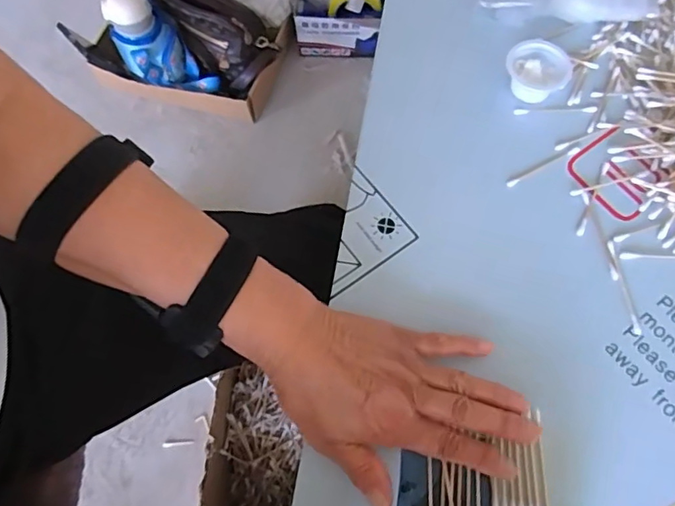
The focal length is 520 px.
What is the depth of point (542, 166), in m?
0.430
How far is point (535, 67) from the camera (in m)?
0.438
